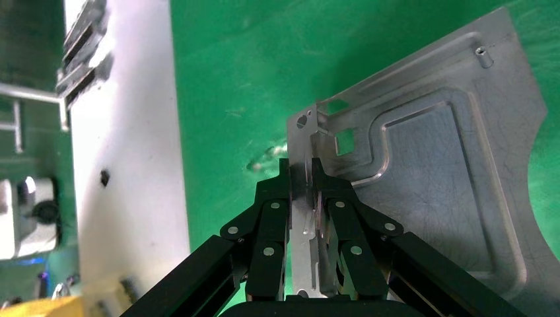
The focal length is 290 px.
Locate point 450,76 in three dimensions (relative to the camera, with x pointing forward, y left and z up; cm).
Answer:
(13.6, -8.1, 4.1)

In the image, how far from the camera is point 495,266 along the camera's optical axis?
11.7 cm

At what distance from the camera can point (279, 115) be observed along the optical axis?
218mm

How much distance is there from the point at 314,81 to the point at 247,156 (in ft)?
0.258

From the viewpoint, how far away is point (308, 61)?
0.680 ft

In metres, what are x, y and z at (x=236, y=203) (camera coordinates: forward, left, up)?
(0.238, 0.036, -0.034)

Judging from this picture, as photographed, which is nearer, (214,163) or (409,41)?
(409,41)

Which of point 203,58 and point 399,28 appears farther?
point 203,58

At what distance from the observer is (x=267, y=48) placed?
0.743 ft

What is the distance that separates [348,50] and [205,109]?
137 mm

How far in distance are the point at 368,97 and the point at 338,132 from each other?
2.6cm

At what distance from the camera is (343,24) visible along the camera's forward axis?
0.195 m

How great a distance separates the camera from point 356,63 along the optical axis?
18.8 cm

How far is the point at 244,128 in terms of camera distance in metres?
0.237

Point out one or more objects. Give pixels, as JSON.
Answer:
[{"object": "plate", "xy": [436, 177]}]

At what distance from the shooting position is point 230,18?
0.250 metres

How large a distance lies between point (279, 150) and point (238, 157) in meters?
0.042
